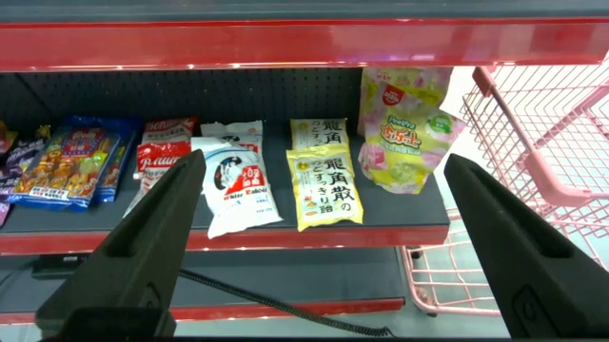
In terms of distance from the camera, does the point at (330, 214) exceed the point at (137, 66)? (yes/no)
Answer:
Yes
I need to know which is nearer the camera, the point at (67, 64) or the point at (464, 78).
Answer:
The point at (67, 64) is closest.
Hey, which is nearer the camera, the point at (240, 165) or the point at (338, 100)?
Answer:
Looks like the point at (240, 165).
How much distance separates the camera from the point at (66, 70)?
Answer:
Roughly 27.2 centimetres from the viewpoint.
What's the 3D distance the point at (66, 70) to the point at (330, 214)?
Answer:
Straight line: 43.3 centimetres.
How far is the point at (240, 165) from the point at (338, 100)?
Answer:
It comes to 27.4 centimetres.
